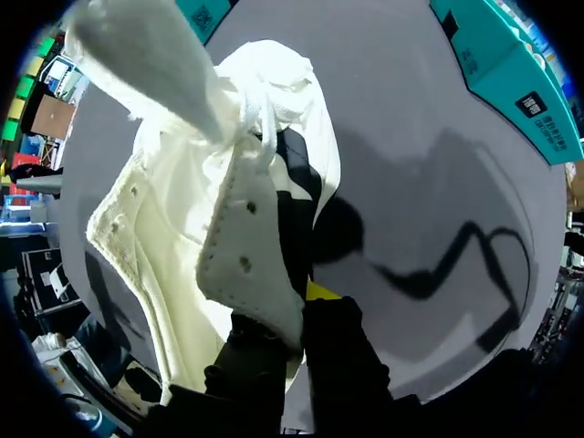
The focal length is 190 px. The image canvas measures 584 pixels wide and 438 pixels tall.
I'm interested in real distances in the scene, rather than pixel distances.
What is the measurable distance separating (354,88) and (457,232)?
194 mm

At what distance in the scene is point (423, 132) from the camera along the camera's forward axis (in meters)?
0.163

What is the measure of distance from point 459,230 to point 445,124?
0.123 metres

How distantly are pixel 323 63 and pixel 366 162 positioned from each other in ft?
0.425

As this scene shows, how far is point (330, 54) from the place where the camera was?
0.174 metres

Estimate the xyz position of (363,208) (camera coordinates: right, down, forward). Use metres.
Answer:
(0.062, -0.001, 0.172)

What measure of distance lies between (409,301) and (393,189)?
121 millimetres

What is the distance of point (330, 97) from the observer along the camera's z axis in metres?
0.175

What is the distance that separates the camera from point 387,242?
16.9 cm

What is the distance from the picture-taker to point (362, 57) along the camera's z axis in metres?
0.170

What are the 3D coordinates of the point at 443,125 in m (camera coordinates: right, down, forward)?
(0.171, -0.098, 0.160)

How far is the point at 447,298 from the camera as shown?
0.517 ft

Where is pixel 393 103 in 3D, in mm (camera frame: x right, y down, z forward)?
(105, -115, 167)

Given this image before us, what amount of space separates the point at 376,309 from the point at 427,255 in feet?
0.253

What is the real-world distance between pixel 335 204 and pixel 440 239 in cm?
12.2

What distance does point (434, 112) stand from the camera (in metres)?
0.161

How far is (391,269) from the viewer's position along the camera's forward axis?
0.551 feet

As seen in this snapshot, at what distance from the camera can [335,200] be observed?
0.574ft
